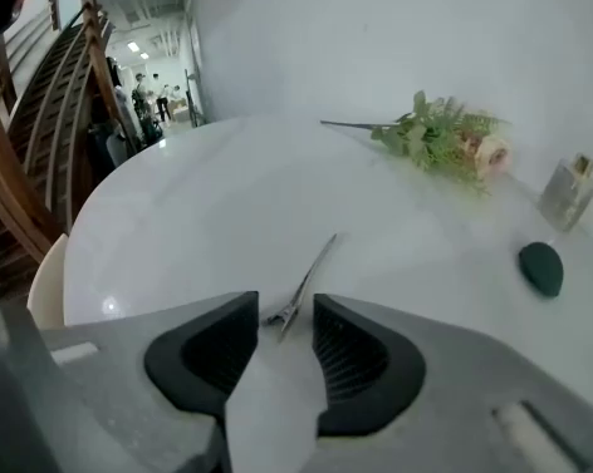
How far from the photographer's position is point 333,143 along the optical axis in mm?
283

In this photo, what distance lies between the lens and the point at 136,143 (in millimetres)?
1992

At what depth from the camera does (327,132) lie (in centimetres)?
31.5

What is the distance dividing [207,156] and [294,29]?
56.0cm

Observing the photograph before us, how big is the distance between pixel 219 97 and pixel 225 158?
1.97 m

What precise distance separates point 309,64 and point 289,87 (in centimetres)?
15.9

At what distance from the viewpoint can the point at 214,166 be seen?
0.26 meters

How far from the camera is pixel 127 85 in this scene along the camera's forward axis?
6.458 feet

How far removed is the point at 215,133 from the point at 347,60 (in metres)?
0.37

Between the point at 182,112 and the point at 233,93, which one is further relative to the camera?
the point at 182,112

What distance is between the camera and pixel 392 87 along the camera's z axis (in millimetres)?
296

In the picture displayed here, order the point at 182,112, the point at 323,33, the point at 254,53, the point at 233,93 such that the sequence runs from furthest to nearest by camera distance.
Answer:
the point at 182,112, the point at 233,93, the point at 254,53, the point at 323,33

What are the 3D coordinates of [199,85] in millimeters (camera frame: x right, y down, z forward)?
(-1678, -2542, 2347)

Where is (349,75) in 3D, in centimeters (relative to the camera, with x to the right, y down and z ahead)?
(14.2, -39.4, 35.9)

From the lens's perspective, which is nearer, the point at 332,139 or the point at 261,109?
the point at 332,139

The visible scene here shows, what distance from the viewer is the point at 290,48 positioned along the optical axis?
45.4 centimetres

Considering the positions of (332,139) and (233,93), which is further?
(233,93)

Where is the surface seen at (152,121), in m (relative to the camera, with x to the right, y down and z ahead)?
(-2.777, -2.124, 2.597)

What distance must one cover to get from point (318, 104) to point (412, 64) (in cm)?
32.6

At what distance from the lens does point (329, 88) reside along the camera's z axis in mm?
432

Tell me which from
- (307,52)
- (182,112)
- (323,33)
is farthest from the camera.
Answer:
(182,112)

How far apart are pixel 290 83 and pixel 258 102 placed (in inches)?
15.78

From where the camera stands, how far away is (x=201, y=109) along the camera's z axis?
303.3 cm
